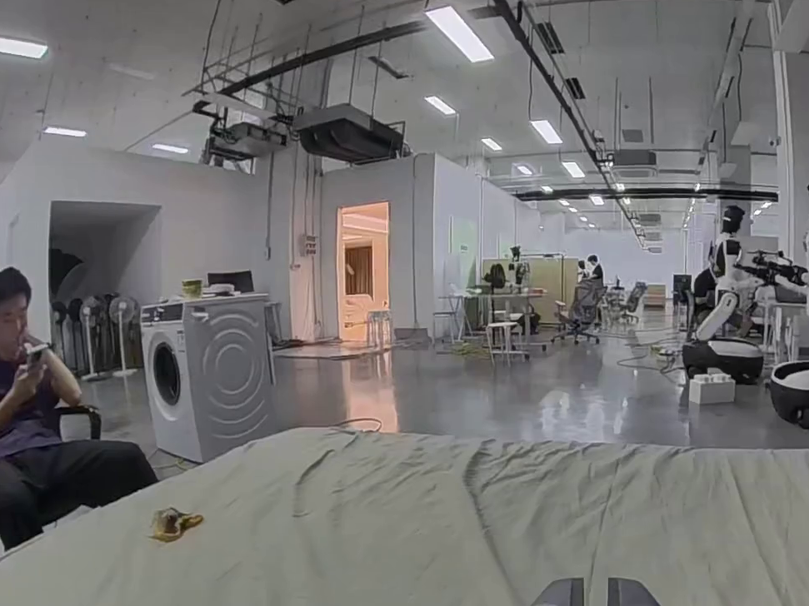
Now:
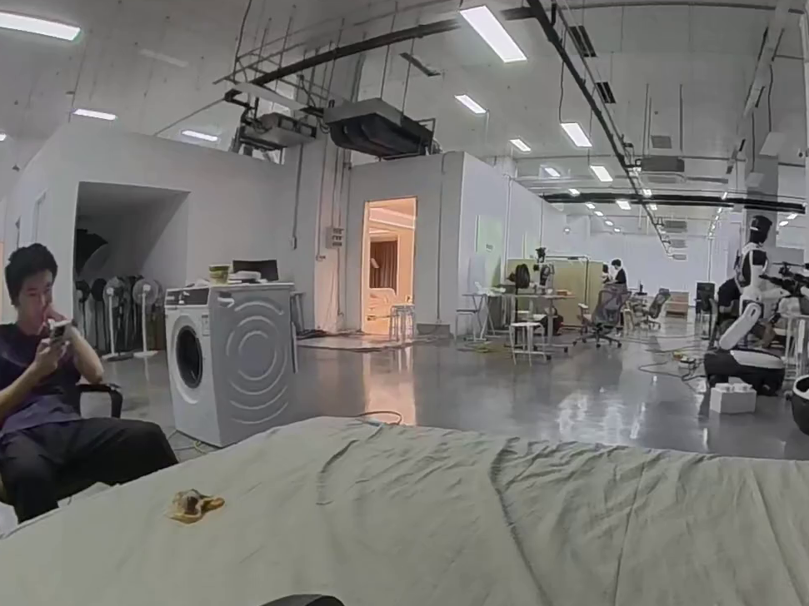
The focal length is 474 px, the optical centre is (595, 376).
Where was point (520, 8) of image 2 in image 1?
[486, 7]
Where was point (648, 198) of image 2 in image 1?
[621, 192]
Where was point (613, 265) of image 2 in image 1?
[589, 261]
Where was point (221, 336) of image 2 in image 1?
[197, 351]
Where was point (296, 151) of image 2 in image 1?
[266, 160]
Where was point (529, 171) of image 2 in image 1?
[501, 170]
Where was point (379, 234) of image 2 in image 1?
[353, 240]
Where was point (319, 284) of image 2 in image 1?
[295, 293]
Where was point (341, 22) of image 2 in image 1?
[308, 27]
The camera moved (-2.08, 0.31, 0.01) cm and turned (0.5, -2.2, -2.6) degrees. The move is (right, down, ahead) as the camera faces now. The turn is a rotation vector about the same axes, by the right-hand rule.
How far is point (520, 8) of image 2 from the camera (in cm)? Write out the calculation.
Same point in image 1: (486, 7)
Lens distortion: too large to triangulate
Estimated depth ≈ 375.9 cm
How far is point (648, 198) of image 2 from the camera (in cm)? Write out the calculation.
Same point in image 1: (621, 192)
Lens distortion: too large to triangulate
Estimated depth ≈ 724.0 cm
